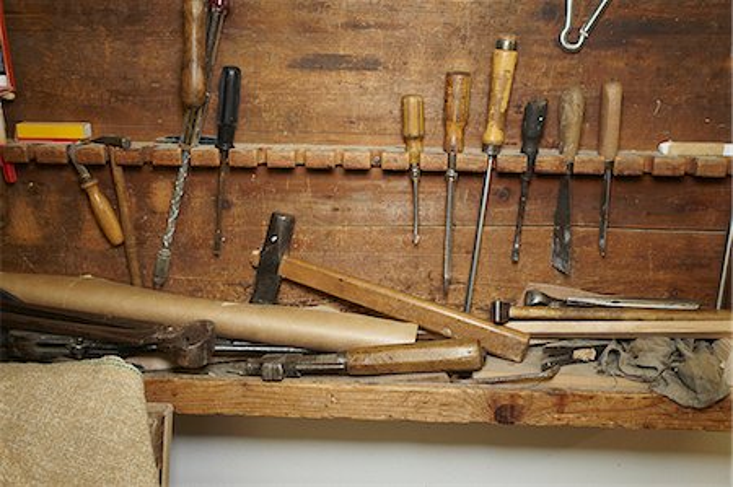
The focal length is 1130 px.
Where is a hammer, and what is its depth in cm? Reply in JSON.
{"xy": [372, 295], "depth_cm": 127.7}
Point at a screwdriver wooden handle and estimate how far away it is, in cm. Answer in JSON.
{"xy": [416, 357], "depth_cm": 120.8}
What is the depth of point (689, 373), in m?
1.187
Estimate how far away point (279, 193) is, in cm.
132.6
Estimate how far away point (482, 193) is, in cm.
130.4
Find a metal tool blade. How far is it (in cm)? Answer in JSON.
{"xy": [562, 225], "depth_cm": 131.2}
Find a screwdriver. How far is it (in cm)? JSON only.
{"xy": [492, 137], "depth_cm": 127.5}
